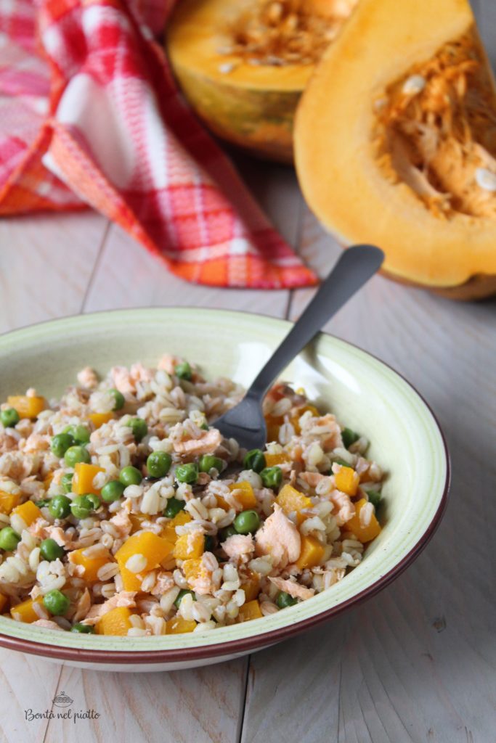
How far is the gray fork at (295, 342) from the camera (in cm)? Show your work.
Edge pixels: (379, 248), (234, 440)
Physical size ≈ 9.6 cm
Size in the image = √((379 − 234)² + (440 − 248)²) = 241 px
Focal length ≈ 1520 px
Depth = focal length × physical size ÷ size in the image = 1520 × 9.6 ÷ 241 = 60.5 cm
